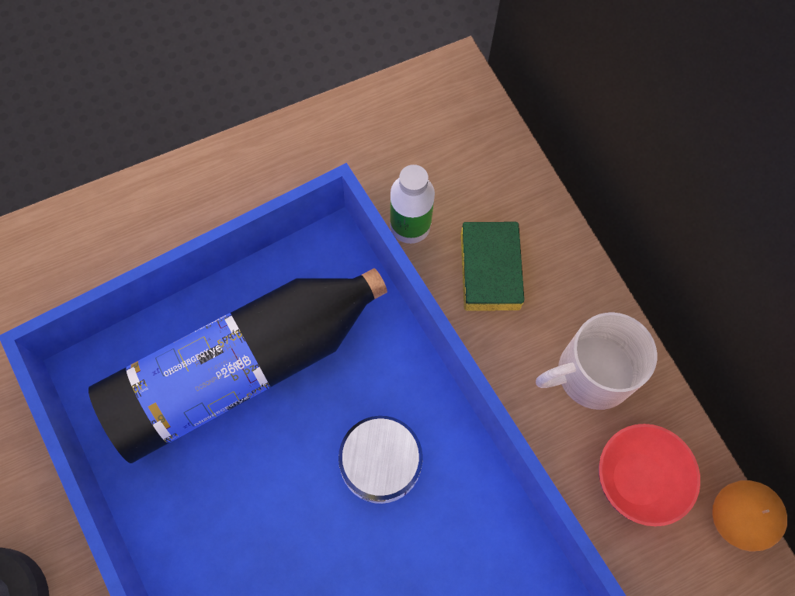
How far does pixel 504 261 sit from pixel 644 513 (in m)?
0.301

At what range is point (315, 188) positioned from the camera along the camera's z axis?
86.0 cm

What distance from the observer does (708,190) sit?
0.760 meters

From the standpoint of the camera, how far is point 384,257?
873 millimetres

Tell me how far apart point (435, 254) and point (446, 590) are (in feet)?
1.201

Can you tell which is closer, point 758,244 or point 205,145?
point 758,244

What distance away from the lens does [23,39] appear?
73.93 inches

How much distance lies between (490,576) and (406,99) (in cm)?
57.1

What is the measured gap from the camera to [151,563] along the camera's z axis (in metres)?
0.786

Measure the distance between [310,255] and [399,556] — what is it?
34.4cm

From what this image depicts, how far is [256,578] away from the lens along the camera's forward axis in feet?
2.569

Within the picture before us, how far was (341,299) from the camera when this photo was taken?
0.813 m

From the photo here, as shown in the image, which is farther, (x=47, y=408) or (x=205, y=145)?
(x=205, y=145)

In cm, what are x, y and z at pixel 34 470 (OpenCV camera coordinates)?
(-37.6, 17.9, 82.0)

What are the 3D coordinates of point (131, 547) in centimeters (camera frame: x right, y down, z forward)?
(-26.6, 25.0, 79.2)

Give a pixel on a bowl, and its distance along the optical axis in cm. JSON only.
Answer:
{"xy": [649, 475], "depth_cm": 82.5}

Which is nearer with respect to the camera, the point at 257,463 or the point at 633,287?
the point at 257,463

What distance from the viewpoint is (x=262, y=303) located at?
803 mm
